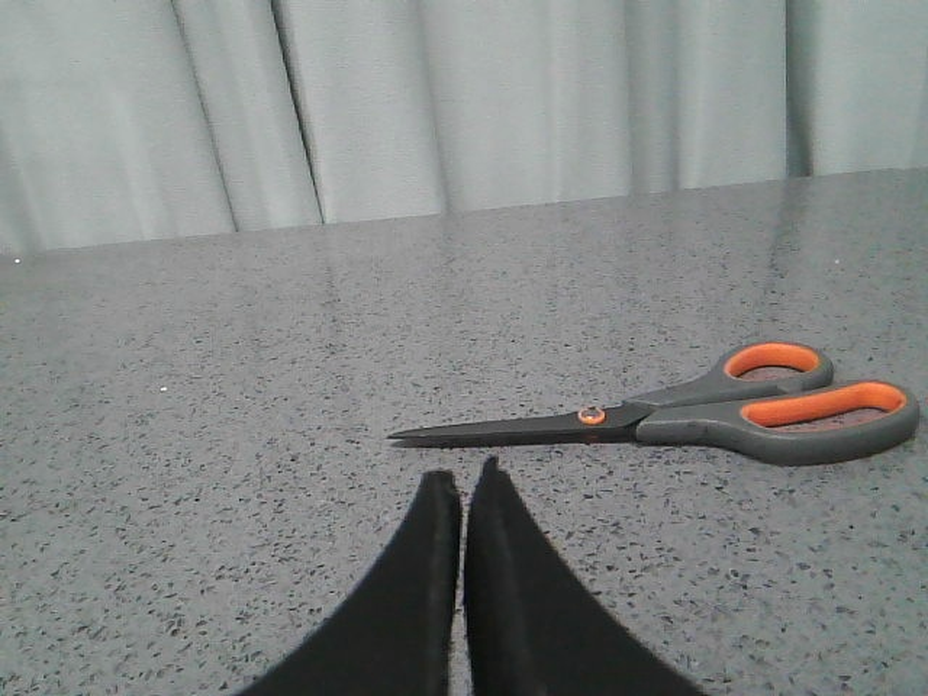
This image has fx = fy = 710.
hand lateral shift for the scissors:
right by 11.2 cm
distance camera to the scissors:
27.5 cm
